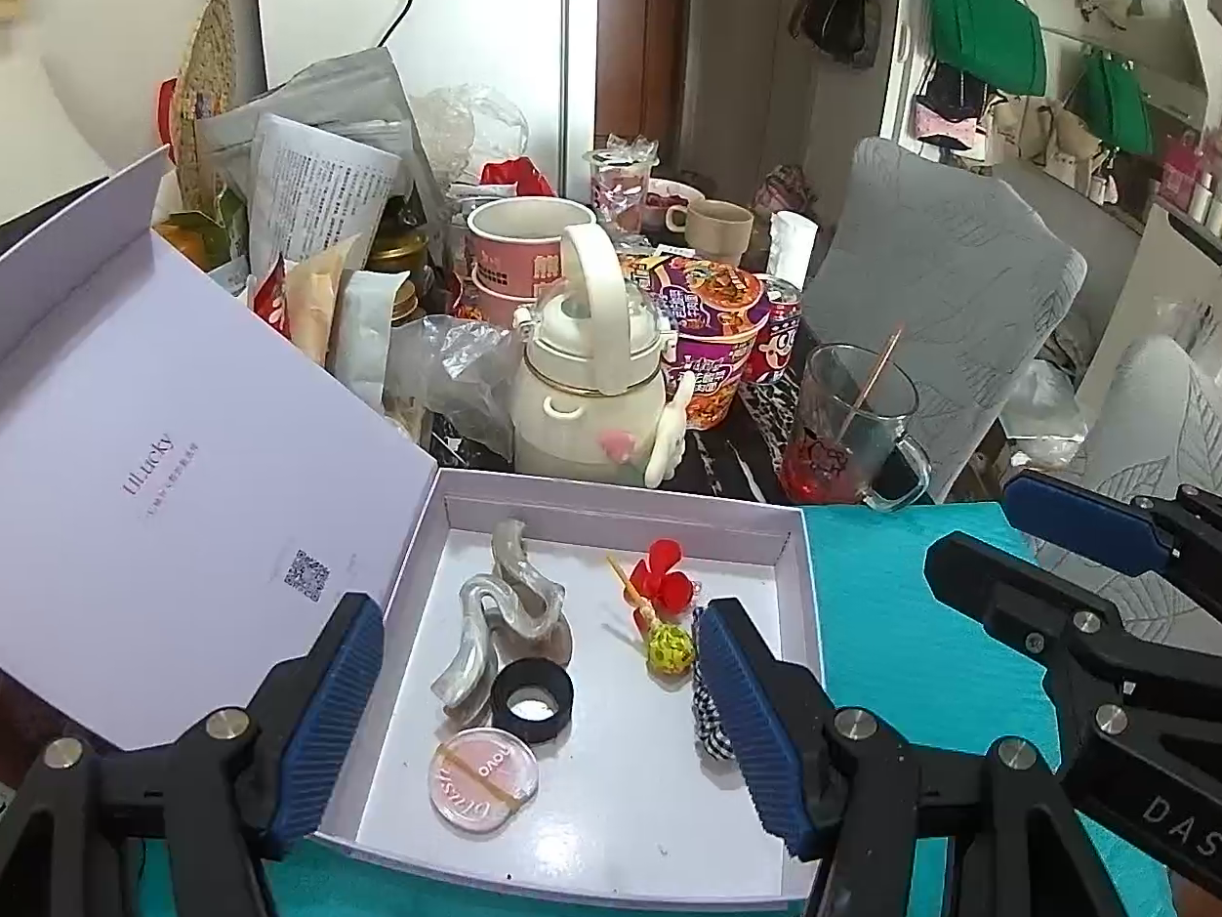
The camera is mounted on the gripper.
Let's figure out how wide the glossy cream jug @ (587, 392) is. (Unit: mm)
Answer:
about 82 mm
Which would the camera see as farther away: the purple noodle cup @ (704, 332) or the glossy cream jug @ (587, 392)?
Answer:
the purple noodle cup
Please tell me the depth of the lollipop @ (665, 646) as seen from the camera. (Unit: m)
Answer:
about 0.302 m
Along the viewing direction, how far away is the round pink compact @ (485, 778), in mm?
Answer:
about 262 mm
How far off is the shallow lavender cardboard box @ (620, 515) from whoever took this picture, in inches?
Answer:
about 14.0 in
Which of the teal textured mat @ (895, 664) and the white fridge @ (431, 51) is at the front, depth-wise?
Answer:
the teal textured mat
